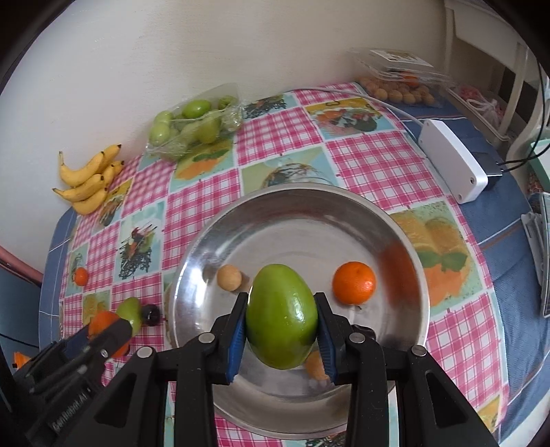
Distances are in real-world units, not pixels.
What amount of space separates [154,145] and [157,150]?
21mm

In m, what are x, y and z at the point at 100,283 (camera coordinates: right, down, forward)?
(-0.313, 0.072, 0.268)

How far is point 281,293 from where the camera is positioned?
3.62 inches

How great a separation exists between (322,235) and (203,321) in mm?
151

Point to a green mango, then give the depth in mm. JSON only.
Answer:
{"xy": [281, 315], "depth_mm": 88}

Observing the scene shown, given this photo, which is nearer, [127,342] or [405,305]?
[127,342]

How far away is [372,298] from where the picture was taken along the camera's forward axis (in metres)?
0.174

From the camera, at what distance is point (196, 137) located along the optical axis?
0.298 meters

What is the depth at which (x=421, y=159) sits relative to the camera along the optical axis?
220mm

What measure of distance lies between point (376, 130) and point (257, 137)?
0.595ft

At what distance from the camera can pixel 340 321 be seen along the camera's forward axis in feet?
0.299

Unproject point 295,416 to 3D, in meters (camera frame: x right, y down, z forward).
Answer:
(0.014, 0.148, 0.134)

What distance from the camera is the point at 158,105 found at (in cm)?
32.4

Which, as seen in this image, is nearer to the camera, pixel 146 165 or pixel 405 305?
pixel 405 305

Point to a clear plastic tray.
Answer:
[399, 77]

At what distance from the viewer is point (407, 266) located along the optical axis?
154mm

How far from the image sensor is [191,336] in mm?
181

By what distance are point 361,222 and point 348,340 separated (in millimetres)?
137

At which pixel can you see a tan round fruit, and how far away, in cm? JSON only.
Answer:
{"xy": [228, 278], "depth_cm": 19.8}

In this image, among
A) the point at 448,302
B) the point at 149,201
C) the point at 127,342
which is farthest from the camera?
the point at 149,201
